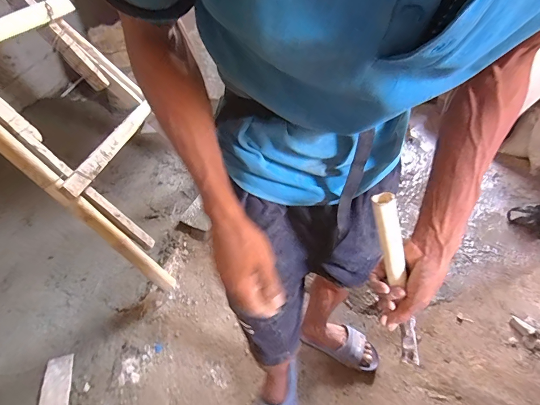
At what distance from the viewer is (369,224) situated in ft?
2.10

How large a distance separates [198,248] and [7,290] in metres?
0.78

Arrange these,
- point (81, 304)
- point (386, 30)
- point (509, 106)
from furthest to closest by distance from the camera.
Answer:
point (81, 304) > point (509, 106) > point (386, 30)

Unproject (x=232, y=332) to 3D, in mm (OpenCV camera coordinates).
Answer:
(-132, 456, 1189)

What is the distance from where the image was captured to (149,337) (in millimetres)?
1176

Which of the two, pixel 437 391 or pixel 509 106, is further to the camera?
pixel 437 391

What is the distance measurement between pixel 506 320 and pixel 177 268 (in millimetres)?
1242

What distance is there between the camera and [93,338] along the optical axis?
118.3 centimetres

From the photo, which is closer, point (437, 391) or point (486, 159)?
point (486, 159)

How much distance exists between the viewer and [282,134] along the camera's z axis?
1.480 ft

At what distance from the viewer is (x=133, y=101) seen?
225.3 centimetres

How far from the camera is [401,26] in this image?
0.22 meters

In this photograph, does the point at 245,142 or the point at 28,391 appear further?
the point at 28,391

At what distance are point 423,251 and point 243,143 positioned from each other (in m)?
0.28

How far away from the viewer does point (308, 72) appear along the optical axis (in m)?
0.27

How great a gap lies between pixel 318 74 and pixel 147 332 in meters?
1.17

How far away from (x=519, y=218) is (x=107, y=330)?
1822mm

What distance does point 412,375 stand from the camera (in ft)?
3.60

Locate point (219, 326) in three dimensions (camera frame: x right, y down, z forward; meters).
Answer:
(-0.180, 0.441, 1.203)

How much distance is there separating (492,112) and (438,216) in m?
0.14

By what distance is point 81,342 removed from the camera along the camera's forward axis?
1.17 meters

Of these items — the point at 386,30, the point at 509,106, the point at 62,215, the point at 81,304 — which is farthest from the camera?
the point at 62,215

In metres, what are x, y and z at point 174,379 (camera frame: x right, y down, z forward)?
(-0.308, 0.569, 1.081)
